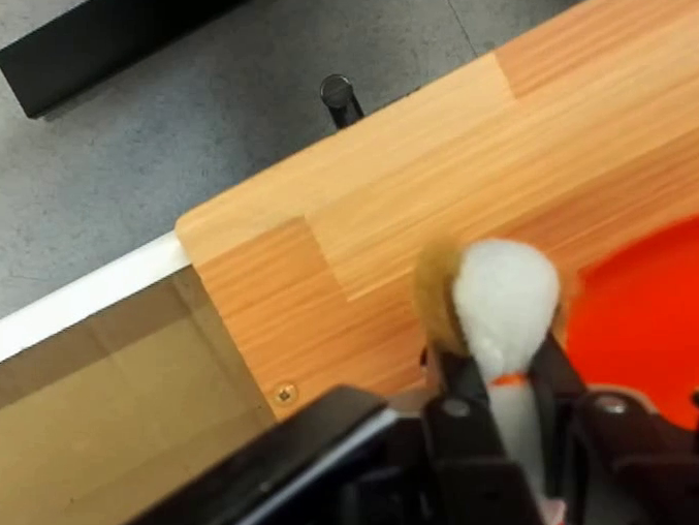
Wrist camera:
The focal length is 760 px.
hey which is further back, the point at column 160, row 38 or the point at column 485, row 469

The point at column 160, row 38.

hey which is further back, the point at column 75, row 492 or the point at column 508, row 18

The point at column 508, row 18.

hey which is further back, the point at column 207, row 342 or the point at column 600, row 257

The point at column 207, row 342.

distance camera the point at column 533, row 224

Roughly 8.6 inches.

